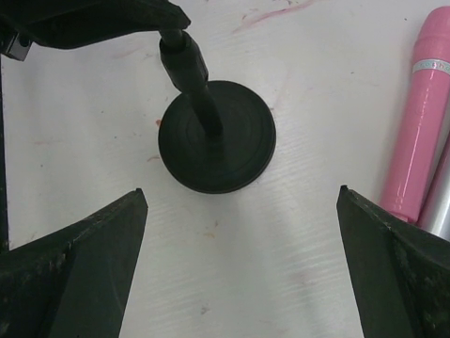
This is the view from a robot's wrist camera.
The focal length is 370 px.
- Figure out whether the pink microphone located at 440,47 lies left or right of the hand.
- right
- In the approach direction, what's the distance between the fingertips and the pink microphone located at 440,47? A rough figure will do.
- 0.20 m
